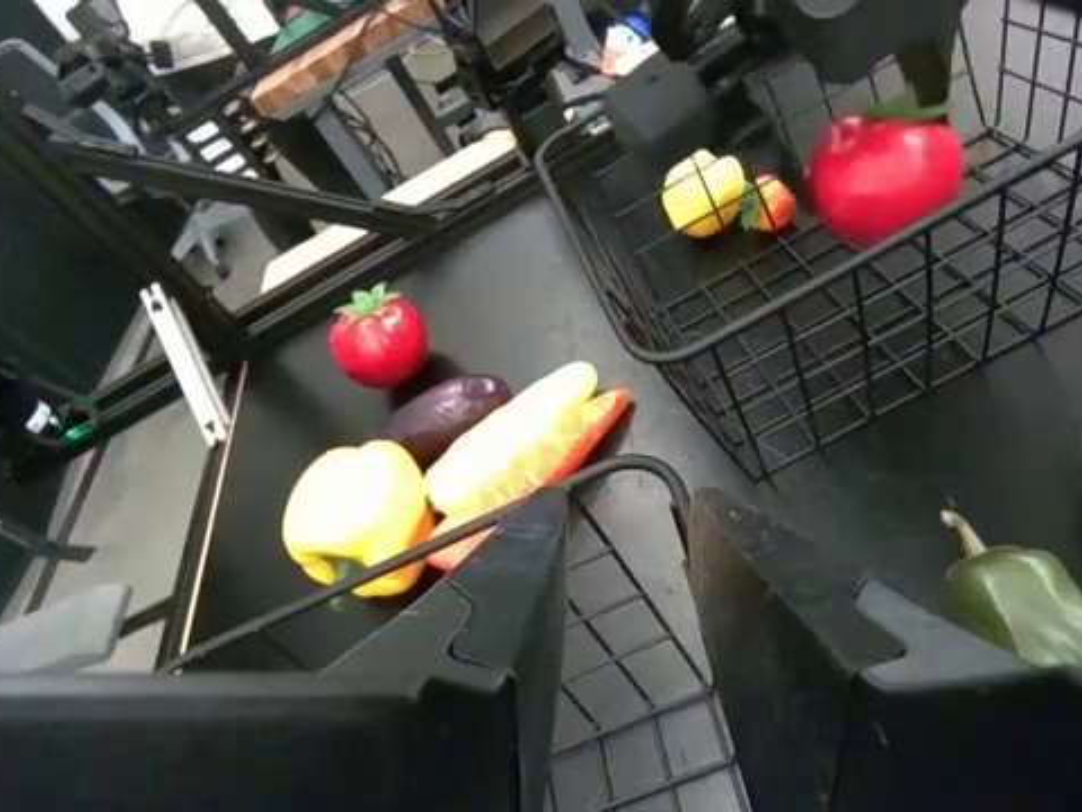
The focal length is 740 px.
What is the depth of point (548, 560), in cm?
8.0
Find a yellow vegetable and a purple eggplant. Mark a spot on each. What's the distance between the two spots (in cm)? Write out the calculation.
Yellow vegetable: at (702, 192), depth ~ 47.0 cm
Purple eggplant: at (456, 404), depth ~ 44.3 cm
Difference in the image plane ~ 20.4 cm
Depth difference = 47.0 - 44.3 = 2.7 cm
Distance = sqrt(difference in the image plane**2 + depth difference**2) = sqrt(20.4**2 + 2.7**2) = 20.6 cm
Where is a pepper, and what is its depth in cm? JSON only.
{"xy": [1017, 598], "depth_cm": 23.9}
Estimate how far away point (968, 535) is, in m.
0.268
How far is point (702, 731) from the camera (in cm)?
29.2
